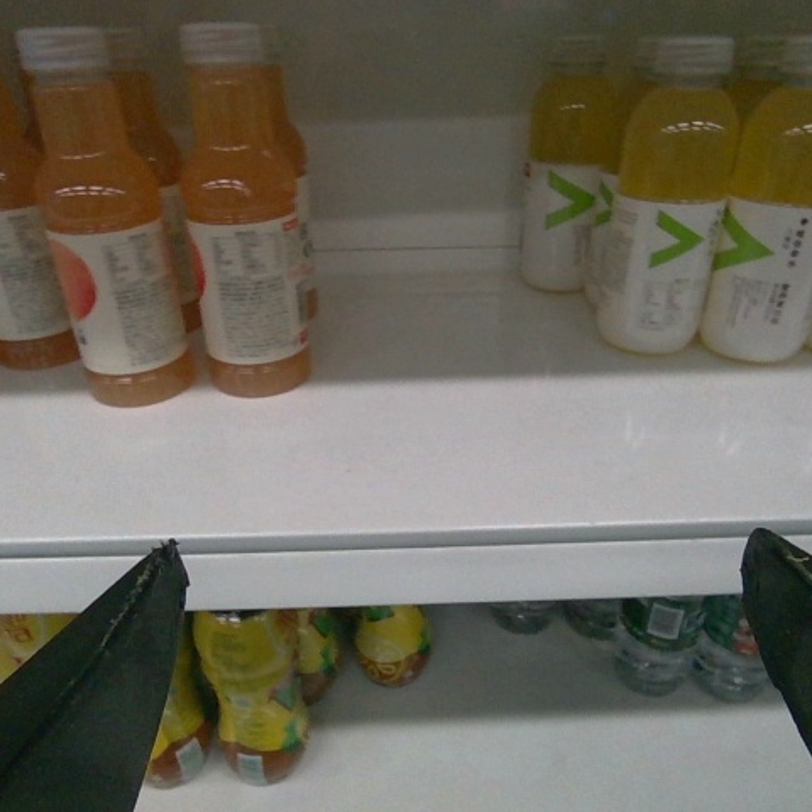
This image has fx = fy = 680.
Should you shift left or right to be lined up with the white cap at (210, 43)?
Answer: left
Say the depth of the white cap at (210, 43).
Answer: about 12.8 in
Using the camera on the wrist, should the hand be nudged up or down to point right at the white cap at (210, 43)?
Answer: up
